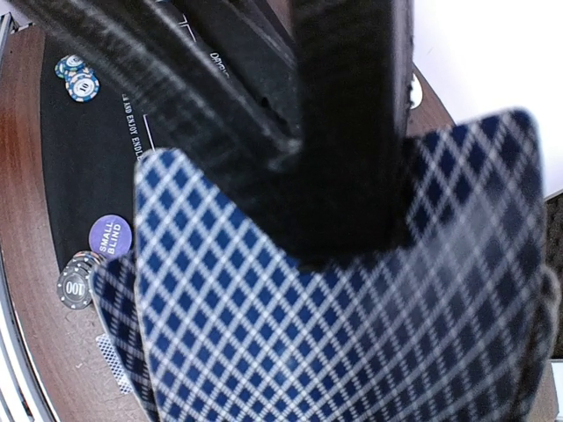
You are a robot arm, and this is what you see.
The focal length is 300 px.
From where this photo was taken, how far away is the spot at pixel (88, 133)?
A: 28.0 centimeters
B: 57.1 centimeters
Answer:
A: 28.0 centimeters
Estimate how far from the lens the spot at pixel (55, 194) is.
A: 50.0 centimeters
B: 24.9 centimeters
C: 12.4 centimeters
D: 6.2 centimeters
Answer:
B: 24.9 centimeters
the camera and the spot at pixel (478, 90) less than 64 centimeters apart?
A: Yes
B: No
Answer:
A: Yes
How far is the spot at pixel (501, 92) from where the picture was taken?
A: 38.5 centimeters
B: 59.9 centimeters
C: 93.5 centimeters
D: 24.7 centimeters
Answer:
A: 38.5 centimeters
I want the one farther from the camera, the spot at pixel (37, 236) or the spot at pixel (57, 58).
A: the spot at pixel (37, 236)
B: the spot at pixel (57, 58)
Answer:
B: the spot at pixel (57, 58)
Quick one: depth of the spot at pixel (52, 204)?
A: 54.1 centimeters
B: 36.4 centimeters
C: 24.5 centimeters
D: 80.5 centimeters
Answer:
C: 24.5 centimeters
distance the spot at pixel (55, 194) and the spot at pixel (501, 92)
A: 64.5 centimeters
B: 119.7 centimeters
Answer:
A: 64.5 centimeters
